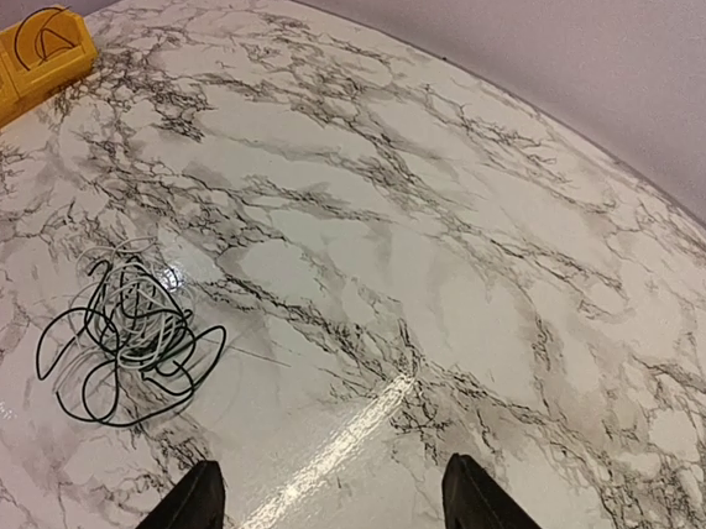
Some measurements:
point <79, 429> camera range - 22.0 cm
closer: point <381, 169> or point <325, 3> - Point <381, 169>
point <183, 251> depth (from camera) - 30.5 cm
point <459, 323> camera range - 28.6 cm
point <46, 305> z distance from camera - 26.8 cm
